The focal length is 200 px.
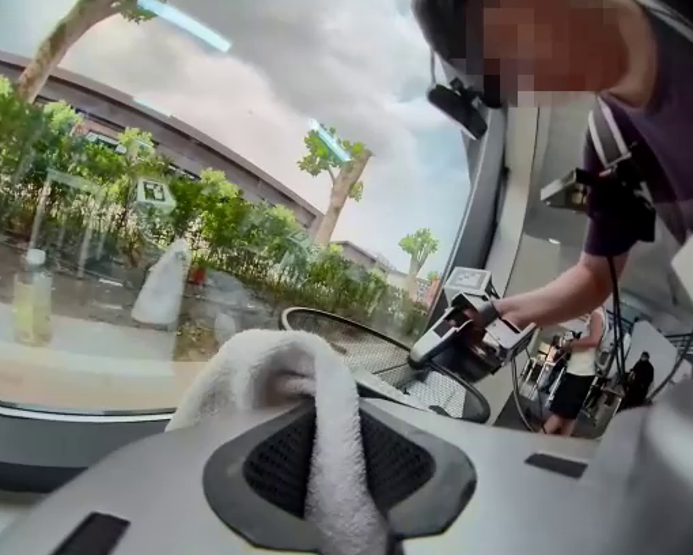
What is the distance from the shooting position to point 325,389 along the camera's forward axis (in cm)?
9.1

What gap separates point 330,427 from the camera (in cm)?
8.1

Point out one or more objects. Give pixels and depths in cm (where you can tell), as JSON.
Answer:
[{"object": "cloth", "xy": [302, 392], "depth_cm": 9.4}, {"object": "bottle", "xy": [30, 302]}, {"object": "bin", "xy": [360, 352]}]

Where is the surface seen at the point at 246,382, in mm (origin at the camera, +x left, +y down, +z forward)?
(48, 50, 84)

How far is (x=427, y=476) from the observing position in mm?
46

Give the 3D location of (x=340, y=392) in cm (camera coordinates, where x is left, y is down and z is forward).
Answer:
(0.2, 5.6, 9.1)

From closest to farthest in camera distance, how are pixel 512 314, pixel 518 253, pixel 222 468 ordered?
pixel 222 468, pixel 512 314, pixel 518 253

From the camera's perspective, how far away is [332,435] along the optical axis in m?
0.079

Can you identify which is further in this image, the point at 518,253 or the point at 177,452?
the point at 518,253

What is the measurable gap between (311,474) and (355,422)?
0.112ft

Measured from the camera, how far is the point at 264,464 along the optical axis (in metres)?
0.052

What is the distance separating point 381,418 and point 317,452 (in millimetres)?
36

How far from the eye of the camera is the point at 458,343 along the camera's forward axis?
0.900 feet

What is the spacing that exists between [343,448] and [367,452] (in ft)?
0.041

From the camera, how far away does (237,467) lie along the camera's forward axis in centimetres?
4.2

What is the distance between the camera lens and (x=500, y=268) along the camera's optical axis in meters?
1.499

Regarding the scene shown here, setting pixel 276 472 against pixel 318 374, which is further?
pixel 318 374
